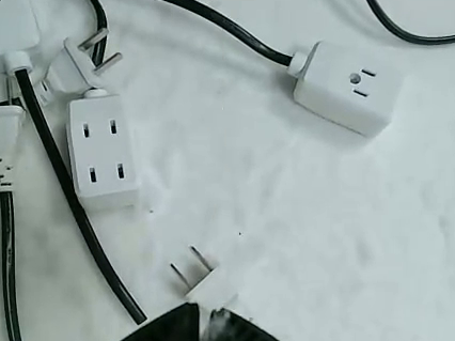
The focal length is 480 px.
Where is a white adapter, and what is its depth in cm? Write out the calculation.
Position in the image: (351, 89)
Endpoints: (291, 62), (394, 108)
Apparent size = sqrt((394 - 291)^2 + (108 - 62)^2) = 113 px
Real size ≈ 5.4 cm
Distance = focal length * real size / apparent size = 480 * 5.4 / 113 = 22.9 cm
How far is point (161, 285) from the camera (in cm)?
22.4
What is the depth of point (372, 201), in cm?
24.2
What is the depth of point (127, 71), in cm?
24.2
